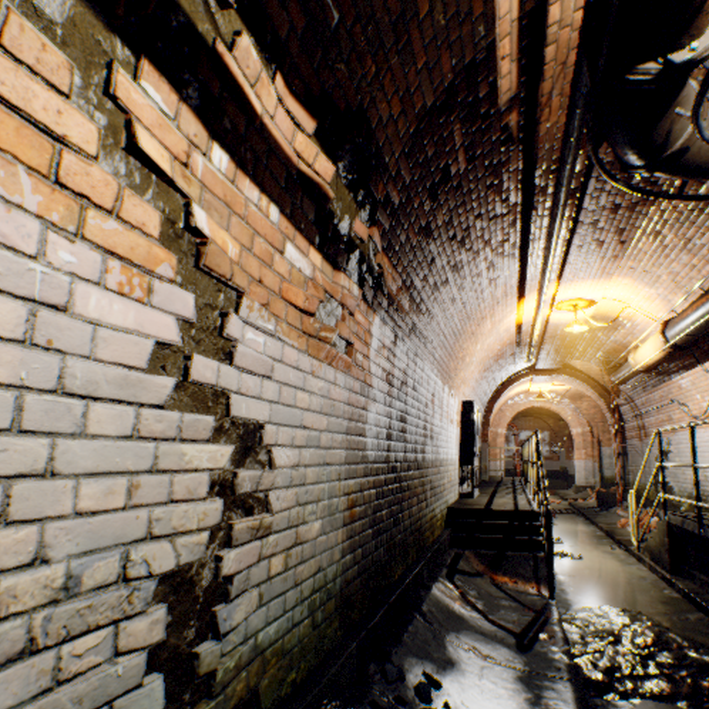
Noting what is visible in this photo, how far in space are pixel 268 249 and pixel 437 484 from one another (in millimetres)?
4994

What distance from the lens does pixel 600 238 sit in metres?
6.09

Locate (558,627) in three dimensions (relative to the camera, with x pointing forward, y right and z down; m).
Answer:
(4.12, 2.02, 2.69)

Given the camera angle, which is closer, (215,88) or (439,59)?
(215,88)

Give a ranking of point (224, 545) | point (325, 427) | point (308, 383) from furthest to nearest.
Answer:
point (325, 427)
point (308, 383)
point (224, 545)

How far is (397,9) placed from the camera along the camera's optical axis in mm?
2437

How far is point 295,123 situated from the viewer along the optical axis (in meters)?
2.09

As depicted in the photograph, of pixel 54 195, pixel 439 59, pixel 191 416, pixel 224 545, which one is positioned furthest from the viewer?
pixel 439 59

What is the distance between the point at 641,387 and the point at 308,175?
11.9 m

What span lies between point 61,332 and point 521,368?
14943 millimetres

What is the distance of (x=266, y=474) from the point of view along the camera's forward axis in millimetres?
1835

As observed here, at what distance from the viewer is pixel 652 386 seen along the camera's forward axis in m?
10.4

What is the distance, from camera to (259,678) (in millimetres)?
1726

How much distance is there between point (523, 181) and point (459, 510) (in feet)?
15.6

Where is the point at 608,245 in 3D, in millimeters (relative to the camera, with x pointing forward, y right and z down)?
(6272, 3584, -1509)

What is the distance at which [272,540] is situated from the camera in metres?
1.92

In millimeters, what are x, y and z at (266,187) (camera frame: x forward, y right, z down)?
(1951, -345, -667)

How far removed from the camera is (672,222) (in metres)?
5.64

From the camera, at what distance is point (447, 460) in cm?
720

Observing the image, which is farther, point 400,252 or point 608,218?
point 608,218

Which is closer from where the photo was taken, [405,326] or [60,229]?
[60,229]

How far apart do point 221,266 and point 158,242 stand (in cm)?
26

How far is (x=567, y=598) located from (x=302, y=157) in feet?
19.4
